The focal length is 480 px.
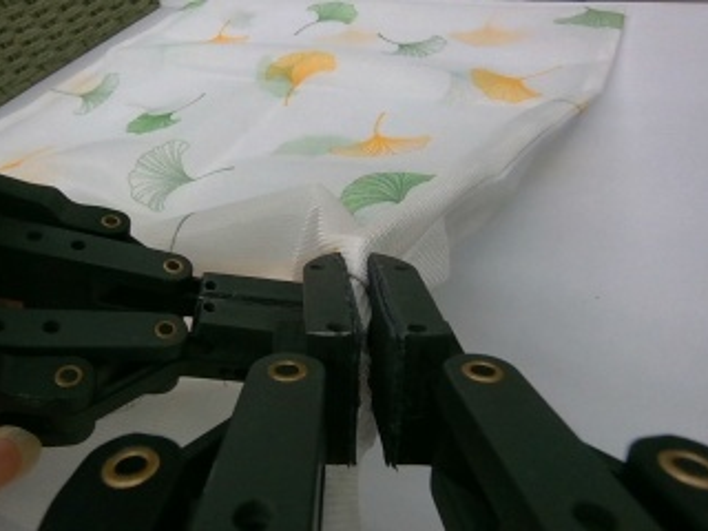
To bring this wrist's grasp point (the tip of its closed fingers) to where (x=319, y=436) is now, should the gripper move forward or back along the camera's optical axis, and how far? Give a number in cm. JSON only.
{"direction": "back", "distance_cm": 5.5}

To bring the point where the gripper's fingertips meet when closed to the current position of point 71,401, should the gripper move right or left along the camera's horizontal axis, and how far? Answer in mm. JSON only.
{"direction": "left", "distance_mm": 54}

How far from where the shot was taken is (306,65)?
1.171ft

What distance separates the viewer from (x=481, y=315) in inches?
7.46

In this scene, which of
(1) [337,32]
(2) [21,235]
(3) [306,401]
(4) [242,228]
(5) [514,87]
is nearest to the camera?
(3) [306,401]

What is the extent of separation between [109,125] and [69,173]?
0.193 feet

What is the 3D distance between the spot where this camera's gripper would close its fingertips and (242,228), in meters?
0.066

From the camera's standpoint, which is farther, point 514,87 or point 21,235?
point 514,87

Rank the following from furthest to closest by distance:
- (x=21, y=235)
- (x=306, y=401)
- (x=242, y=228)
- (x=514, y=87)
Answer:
(x=514, y=87), (x=242, y=228), (x=21, y=235), (x=306, y=401)

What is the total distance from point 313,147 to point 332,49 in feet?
0.434

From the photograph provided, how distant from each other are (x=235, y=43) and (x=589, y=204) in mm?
317

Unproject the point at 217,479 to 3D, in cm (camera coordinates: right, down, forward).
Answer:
(-1.5, 2.3, 5.0)

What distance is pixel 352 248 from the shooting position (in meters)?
0.121

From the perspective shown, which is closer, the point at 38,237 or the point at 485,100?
the point at 38,237

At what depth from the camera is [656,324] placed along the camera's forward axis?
181 mm

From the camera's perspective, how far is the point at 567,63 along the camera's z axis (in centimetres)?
31.4

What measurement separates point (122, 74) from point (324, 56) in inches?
6.76

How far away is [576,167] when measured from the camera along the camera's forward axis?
0.245m

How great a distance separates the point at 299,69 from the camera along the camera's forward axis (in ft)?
1.156

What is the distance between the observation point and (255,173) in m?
0.268

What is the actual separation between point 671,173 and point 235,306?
228mm

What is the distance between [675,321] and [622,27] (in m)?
0.249

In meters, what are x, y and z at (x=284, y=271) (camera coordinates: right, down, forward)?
(-0.024, 0.002, 0.159)

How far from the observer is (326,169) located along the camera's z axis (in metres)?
0.264

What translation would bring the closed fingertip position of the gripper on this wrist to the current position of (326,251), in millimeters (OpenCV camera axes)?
(-6, -10, 11)

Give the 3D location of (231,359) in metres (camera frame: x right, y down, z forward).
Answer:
(-0.024, 0.018, 0.093)

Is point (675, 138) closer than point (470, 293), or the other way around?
point (470, 293)
